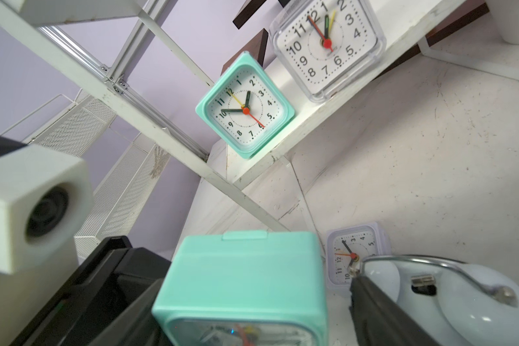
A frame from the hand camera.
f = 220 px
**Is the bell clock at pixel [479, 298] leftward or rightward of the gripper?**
Right

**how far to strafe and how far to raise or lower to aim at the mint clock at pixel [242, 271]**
Left: 7 millimeters; up: 24 millimeters

